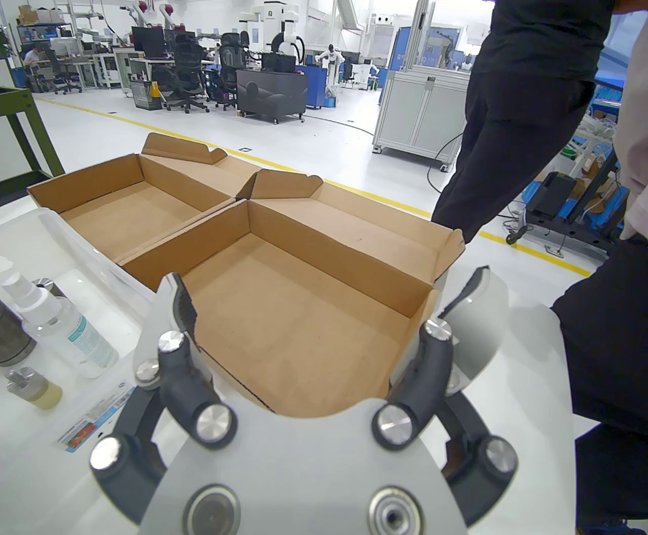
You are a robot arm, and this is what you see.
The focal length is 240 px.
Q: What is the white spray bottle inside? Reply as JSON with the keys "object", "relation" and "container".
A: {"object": "white spray bottle", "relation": "in", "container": "clear plastic bin"}
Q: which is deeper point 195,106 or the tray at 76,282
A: Point 195,106
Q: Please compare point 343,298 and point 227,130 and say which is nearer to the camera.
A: Point 343,298
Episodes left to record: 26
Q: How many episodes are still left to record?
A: 26 episodes
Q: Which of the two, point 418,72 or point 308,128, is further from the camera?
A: Point 308,128
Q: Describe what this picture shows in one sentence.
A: A gripper is held over a white table with open, empty cardboard boxes and a bin of bottles, while people stand nearby in a bright lab or workshop.
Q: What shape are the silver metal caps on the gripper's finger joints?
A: Round, like discs
